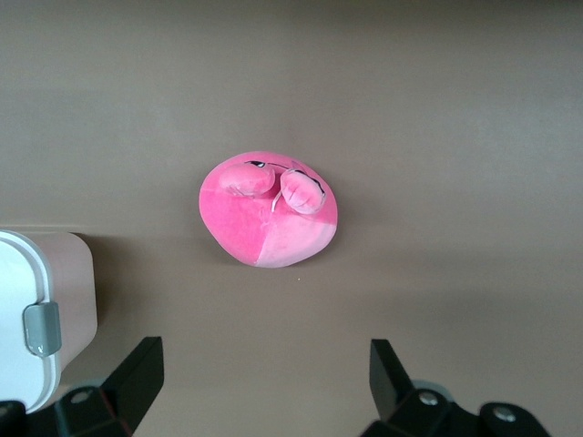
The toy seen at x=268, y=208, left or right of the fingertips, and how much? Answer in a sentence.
For the fingers to line up with the toy seen at x=268, y=208, the hand should shift 1.6 cm left.

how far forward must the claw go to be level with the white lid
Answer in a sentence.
The axial distance from the jaws to the white lid is 24.7 cm.

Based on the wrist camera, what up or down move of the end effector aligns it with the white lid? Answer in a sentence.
The up/down move of the end effector in its own frame that lines it up with the white lid is 15.9 cm down.

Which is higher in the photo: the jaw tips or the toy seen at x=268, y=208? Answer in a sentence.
In the photo, the toy seen at x=268, y=208 appears higher than the jaw tips.

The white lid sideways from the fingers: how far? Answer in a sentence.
With respect to the gripper tips, the lateral displacement of the white lid is 30.8 cm left.

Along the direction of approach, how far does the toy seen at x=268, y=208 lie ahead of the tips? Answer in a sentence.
The forward distance from the fingertips along the approach axis to the toy seen at x=268, y=208 is 25.0 cm.

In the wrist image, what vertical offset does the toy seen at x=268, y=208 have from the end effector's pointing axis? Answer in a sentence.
For the arm to point straight at the toy seen at x=268, y=208, its up/down shift in the gripper's own frame is 4.4 cm up.

